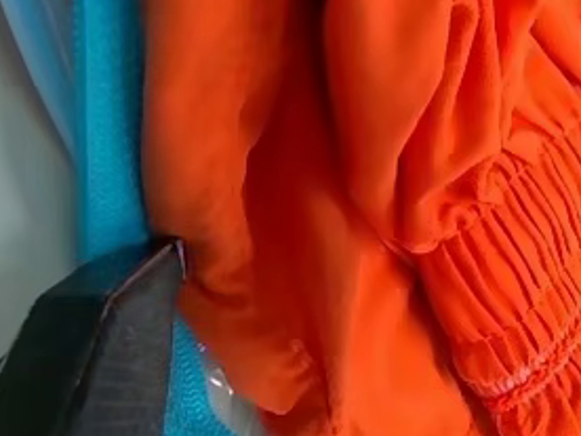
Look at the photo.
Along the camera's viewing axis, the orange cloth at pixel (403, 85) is 91 millimeters out.
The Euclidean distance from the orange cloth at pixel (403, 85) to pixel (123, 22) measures 31 millimeters.
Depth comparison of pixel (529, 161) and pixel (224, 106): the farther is pixel (529, 161).
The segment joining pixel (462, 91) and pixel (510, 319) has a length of 41 millimeters.
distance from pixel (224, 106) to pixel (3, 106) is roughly 25 millimeters
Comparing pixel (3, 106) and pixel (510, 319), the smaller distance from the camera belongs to pixel (3, 106).
